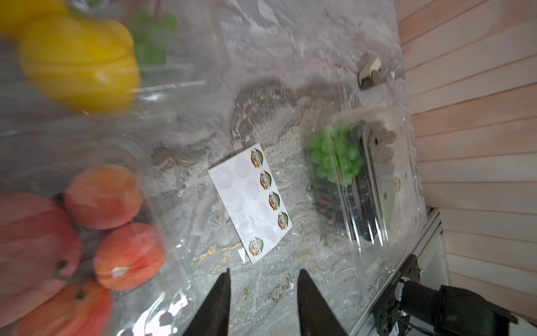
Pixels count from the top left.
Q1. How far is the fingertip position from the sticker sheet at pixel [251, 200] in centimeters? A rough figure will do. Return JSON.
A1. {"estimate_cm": 13}

